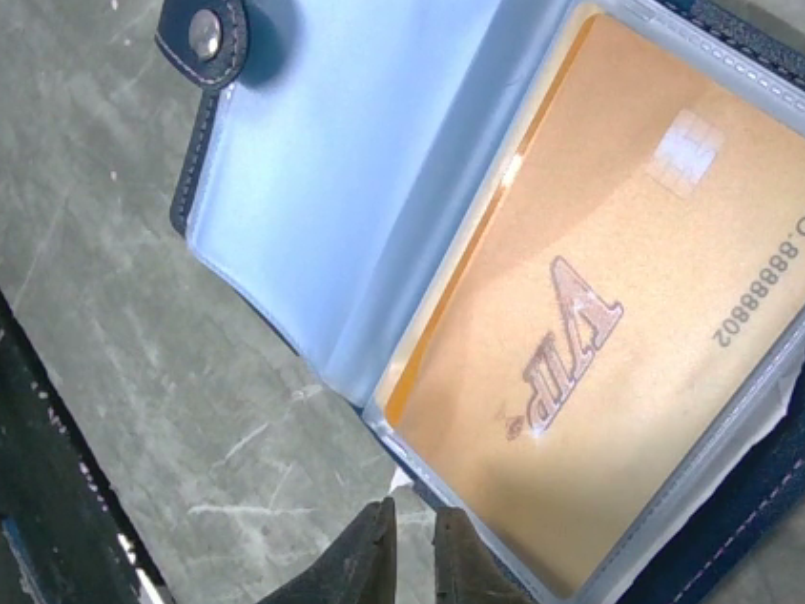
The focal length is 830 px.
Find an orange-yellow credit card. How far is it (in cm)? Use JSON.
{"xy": [662, 227], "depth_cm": 12.8}
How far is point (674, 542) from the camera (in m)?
0.144
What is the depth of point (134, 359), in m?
0.245
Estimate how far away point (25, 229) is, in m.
0.271
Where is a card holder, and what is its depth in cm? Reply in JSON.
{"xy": [397, 113], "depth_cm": 15.4}
